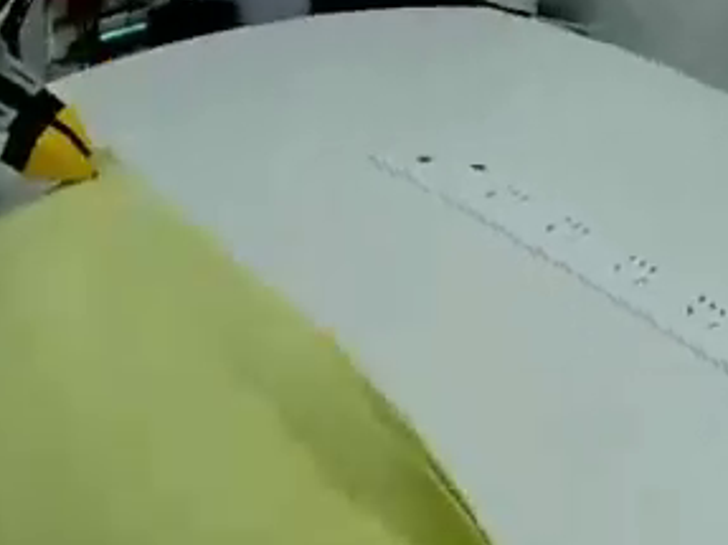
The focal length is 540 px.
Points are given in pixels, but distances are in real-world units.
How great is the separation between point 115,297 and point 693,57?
250.0cm

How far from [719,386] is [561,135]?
255 mm

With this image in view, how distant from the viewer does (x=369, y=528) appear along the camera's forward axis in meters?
0.135

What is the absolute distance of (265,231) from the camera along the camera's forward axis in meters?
0.259

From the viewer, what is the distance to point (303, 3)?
1.894 metres

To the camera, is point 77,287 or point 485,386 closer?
point 485,386

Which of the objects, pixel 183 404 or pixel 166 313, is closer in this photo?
pixel 183 404

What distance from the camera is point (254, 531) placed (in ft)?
0.439

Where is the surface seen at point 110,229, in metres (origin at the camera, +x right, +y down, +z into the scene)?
(-0.133, -0.026, 0.257)

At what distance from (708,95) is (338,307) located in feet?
2.191

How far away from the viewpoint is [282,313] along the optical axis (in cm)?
20.6

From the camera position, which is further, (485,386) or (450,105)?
(450,105)

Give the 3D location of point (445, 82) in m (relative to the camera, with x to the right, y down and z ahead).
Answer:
(0.066, -0.176, 0.468)

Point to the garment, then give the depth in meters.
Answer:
(97, 505), 0.136 meters

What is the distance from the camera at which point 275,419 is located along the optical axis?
6.50 inches

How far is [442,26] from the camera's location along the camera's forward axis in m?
0.706

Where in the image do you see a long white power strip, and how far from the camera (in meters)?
[604, 257], 0.248 meters

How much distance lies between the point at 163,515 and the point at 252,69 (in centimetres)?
44.8

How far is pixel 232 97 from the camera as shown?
1.395ft
